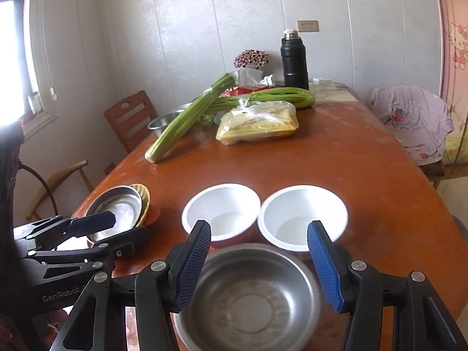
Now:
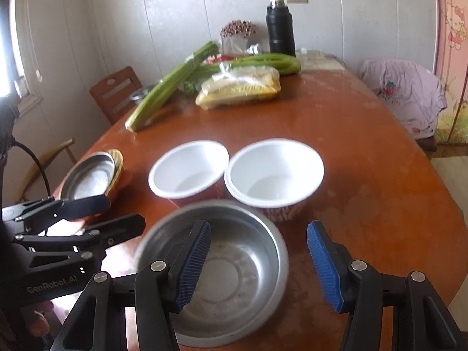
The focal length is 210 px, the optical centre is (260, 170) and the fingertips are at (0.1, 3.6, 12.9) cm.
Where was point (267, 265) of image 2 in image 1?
[298, 299]
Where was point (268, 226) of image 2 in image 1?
[298, 264]
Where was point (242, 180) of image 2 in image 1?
[272, 223]
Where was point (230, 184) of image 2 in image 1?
[264, 229]
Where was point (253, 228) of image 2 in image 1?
[284, 267]
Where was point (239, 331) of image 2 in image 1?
out of view
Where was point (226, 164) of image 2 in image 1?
[258, 209]
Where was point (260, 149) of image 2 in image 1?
[287, 194]
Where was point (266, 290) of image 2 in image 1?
[298, 321]
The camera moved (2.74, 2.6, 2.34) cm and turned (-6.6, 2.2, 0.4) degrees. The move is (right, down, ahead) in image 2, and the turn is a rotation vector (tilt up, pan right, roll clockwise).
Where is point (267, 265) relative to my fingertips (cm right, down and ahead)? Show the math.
Same point in image 1: (298, 299)
Lens distortion: too large to triangulate
Estimated depth ≈ 18.2 cm
Right of the camera ≈ 0.6 cm
Down from the camera ≈ 8.9 cm
Offset = (right, down, depth) − fingertips = (0.6, 8.9, 18.2) − (0.1, 3.6, 12.9) = (0.5, 5.3, 5.3) cm
If I closed now, would that point be between the fingertips? no
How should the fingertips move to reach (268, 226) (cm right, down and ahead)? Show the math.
Same point in image 1: (298, 264)
Lens distortion: too large to triangulate
Estimated depth ≈ 18.5 cm
Right of the camera ≈ 0.7 cm
Down from the camera ≈ 5.1 cm
Offset = (right, down, depth) − fingertips = (0.7, 5.1, 18.5) − (0.1, 3.6, 12.9) = (0.6, 1.5, 5.6) cm
If I closed now, would that point be between the fingertips? no
